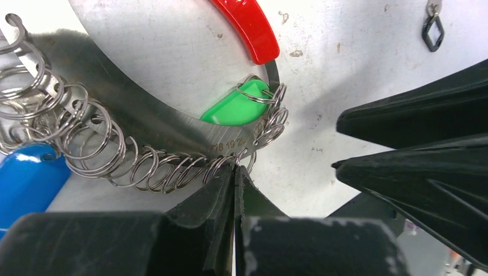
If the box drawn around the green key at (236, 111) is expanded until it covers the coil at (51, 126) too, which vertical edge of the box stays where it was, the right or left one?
right
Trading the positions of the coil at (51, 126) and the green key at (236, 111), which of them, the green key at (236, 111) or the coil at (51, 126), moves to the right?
the coil
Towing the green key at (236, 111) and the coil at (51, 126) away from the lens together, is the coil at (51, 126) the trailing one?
yes
